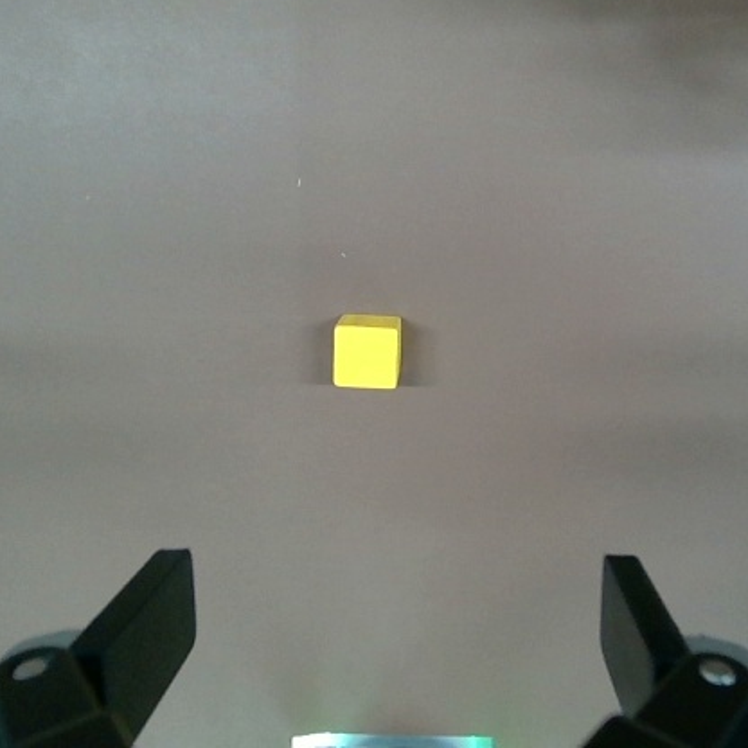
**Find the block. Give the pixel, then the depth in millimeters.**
x=369, y=351, 540 mm

